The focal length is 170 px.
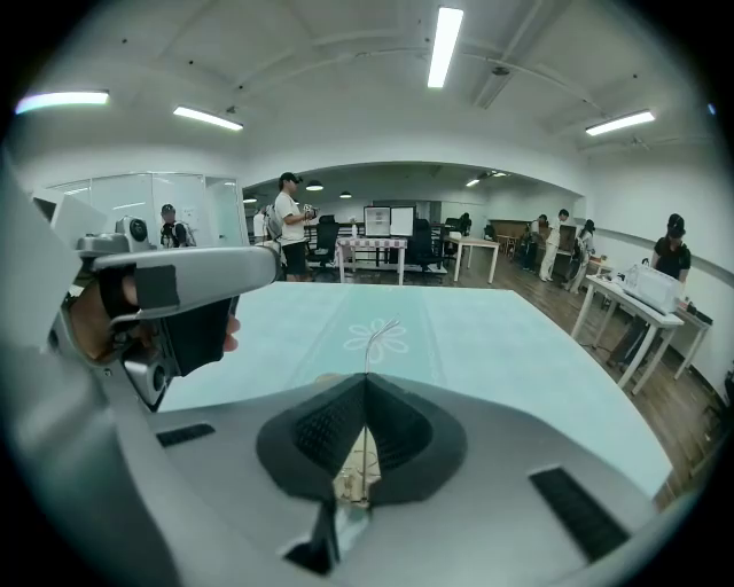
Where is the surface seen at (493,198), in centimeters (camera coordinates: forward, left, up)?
(437.6, -405.2, 289.4)

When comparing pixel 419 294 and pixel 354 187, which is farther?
pixel 354 187

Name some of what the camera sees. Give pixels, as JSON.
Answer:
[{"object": "glasses", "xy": [358, 466]}]

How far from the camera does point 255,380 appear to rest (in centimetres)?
26.9

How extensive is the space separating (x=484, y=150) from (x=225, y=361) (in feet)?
13.40

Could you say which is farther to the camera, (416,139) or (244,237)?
(244,237)

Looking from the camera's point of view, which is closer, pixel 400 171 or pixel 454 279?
pixel 454 279

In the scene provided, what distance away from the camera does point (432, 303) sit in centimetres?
54.6

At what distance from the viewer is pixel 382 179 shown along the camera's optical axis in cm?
451.4

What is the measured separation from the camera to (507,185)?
4.05m

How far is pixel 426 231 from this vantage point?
288.8 centimetres

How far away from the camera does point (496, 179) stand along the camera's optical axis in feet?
13.61

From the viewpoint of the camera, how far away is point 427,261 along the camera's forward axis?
2706mm

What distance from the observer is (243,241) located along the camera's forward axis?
142.14 inches

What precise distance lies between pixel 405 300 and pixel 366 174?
5190 millimetres

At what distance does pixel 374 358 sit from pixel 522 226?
6.22 meters

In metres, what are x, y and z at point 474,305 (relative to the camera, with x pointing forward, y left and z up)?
(0.518, -0.359, -0.052)

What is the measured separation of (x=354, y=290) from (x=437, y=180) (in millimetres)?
5397
